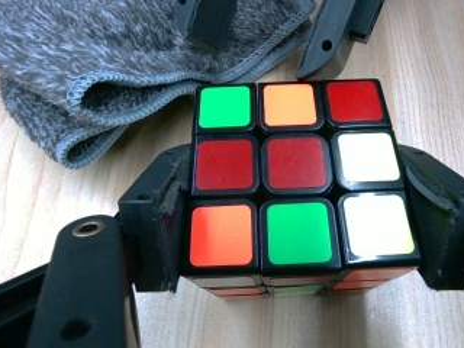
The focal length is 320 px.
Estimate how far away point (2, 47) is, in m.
0.125
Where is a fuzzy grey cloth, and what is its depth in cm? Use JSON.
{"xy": [96, 61], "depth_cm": 12.2}
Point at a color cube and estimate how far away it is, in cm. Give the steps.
Position in the image: (299, 229)
Edge pixels: (190, 193), (401, 184)
Size in the image = √((401 - 190)² + (193 - 184)²) = 211 px
True size ≈ 5.0 cm
Depth = focal length × true size / size in the image = 320 × 5.0 / 211 = 7.6 cm
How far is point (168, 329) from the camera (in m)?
0.118
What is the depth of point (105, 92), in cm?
11.9
